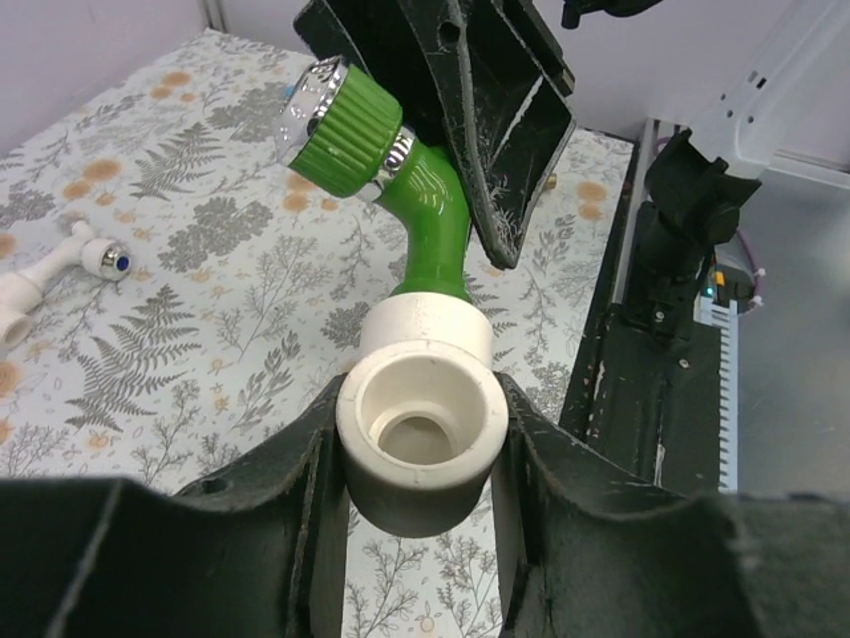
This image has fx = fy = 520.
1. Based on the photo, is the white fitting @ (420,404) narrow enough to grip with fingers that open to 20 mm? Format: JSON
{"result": false}
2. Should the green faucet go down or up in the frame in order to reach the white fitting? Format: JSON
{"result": "down"}
